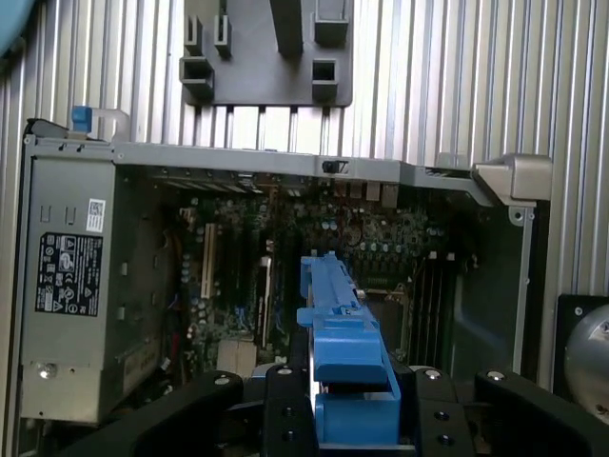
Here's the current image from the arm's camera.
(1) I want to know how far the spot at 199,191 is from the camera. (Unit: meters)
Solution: 0.441 meters
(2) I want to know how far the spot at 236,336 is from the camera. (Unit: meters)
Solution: 0.443 meters
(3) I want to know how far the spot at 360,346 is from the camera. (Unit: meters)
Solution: 0.113 meters
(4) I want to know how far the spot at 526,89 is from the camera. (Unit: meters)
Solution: 0.458 meters
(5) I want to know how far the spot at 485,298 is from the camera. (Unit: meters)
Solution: 0.374 meters
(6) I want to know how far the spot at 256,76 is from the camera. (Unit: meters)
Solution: 0.456 meters
